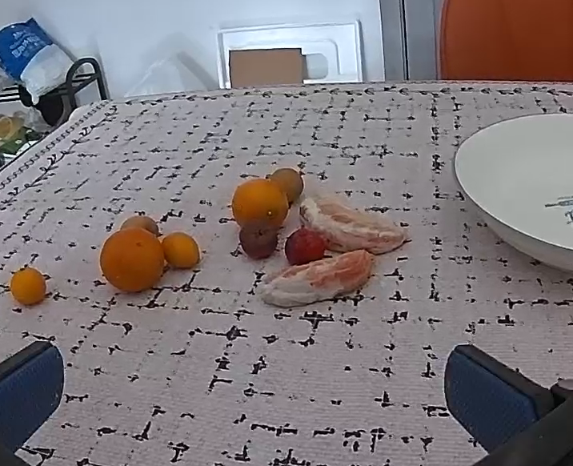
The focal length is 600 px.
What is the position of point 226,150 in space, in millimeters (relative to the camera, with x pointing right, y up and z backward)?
(-56, 76, -553)

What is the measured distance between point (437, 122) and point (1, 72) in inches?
74.96

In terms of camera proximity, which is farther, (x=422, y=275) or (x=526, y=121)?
(x=526, y=121)

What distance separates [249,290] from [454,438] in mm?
165

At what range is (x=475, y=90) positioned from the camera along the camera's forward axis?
24.41 inches

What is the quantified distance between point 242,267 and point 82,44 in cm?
193.5

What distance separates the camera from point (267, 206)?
409 millimetres

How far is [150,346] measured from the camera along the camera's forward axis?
13.15 inches

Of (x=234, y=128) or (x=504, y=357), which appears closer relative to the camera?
(x=504, y=357)

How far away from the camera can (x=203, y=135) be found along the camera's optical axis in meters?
0.59

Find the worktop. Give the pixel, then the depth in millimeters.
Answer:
(250, 397), 294 millimeters

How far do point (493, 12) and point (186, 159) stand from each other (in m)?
0.54

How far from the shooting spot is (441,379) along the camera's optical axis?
0.29 m

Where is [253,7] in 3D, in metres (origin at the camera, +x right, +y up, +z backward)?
(-0.103, 0.733, -1.855)

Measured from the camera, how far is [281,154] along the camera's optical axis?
52.3 centimetres

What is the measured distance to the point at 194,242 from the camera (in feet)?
1.31

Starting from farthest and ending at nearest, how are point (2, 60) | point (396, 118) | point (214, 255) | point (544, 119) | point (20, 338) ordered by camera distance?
point (2, 60) > point (396, 118) > point (544, 119) > point (214, 255) > point (20, 338)

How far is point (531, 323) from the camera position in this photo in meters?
0.31
